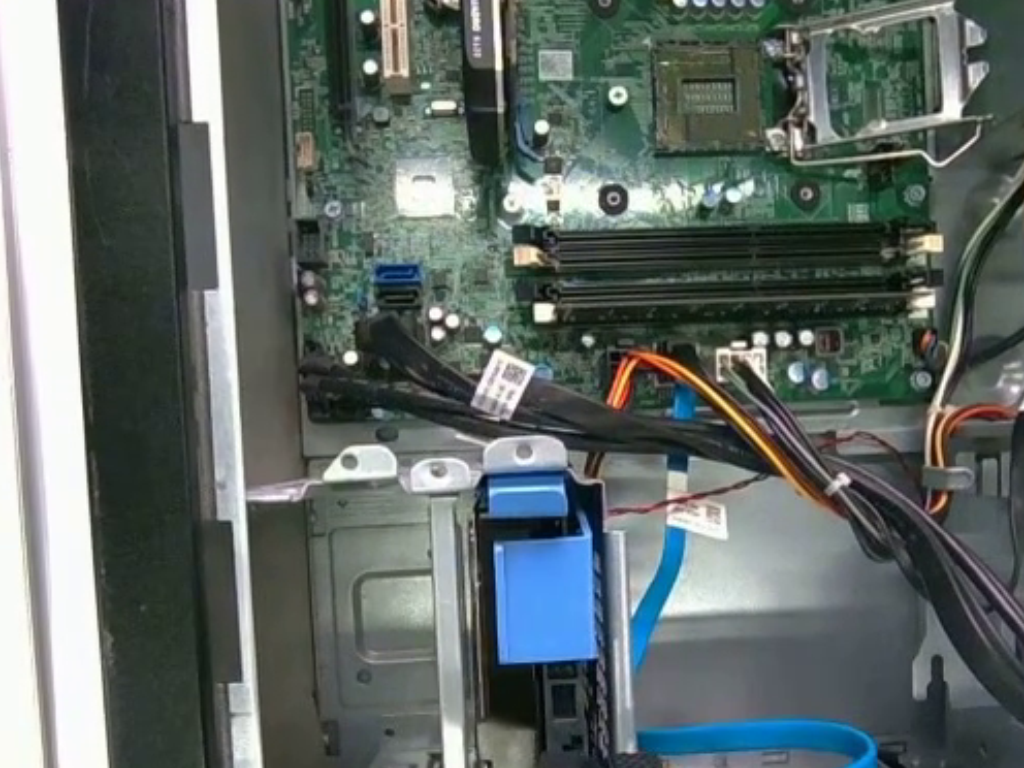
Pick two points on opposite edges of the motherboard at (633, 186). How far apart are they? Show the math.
Actual size ≈ 24.6 cm
Endpoints: (294, 186), (928, 186)
Size in the image = 928 - 294 = 634 px
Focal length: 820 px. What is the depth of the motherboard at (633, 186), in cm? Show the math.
Depth = focal length × actual size / size in the image = 820 × 24.6 / 634 = 31.8 cm
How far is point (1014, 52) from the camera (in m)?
0.28
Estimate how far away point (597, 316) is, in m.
0.30
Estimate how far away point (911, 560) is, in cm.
25.7
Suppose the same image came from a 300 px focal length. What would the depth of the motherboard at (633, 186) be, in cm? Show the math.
Depth = focal length × actual size / size in the image = 300 × 24.6 / 634 = 11.6 cm
